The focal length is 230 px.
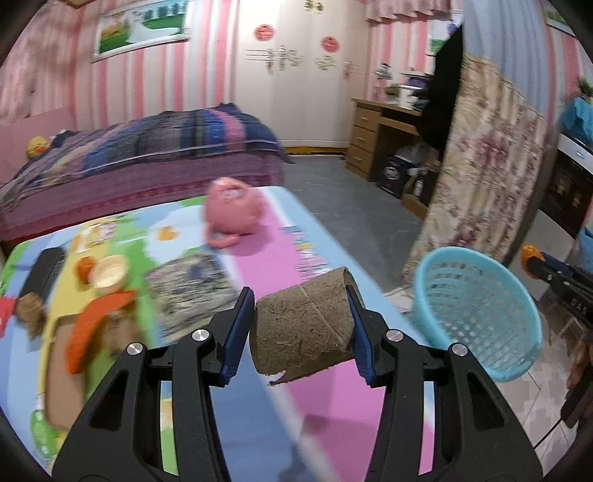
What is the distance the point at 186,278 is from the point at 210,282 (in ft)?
0.104

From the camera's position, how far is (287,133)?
2376mm

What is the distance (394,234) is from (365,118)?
3.863 feet

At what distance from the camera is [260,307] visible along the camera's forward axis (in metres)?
0.113

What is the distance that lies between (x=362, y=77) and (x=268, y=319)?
119.16 inches

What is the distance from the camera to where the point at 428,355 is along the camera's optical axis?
65mm

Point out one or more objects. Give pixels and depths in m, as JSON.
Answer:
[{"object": "grey patterned pouch", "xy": [193, 289], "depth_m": 0.226}, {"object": "pink piggy bank", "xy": [234, 211], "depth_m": 0.300}]

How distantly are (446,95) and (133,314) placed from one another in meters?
1.509

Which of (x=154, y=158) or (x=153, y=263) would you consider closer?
(x=153, y=263)

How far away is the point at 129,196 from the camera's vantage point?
854mm

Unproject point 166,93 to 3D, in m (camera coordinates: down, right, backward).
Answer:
(-1.721, -1.570, -2.055)

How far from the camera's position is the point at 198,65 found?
2.001m

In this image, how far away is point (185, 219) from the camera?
0.355 meters

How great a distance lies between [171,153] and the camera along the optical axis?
0.851 metres

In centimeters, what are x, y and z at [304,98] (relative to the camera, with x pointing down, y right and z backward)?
(-150.7, 9.2, -220.1)

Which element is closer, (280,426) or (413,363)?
(413,363)

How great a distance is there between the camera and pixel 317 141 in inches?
100.16

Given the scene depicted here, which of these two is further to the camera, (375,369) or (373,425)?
(373,425)
